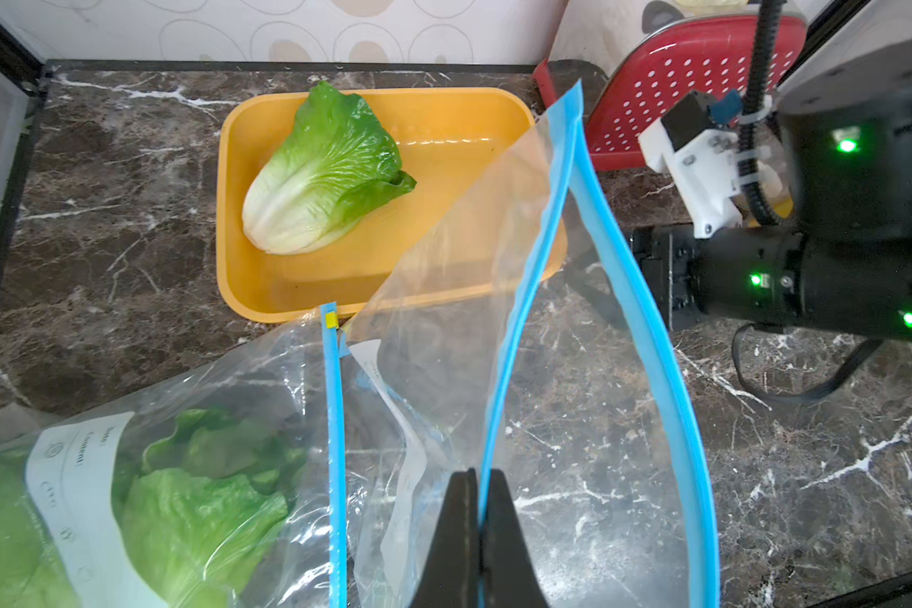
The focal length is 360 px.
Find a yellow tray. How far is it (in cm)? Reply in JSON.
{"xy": [453, 128], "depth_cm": 48.0}
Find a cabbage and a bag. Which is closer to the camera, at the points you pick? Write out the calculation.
Cabbage: at (333, 174), depth ≈ 35.5 cm
Bag: at (572, 373), depth ≈ 42.1 cm
Comparison: 35.5 < 42.1
Closer: cabbage
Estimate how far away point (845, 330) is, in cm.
18.2
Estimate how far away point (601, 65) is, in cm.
41.1
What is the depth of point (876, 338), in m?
0.175
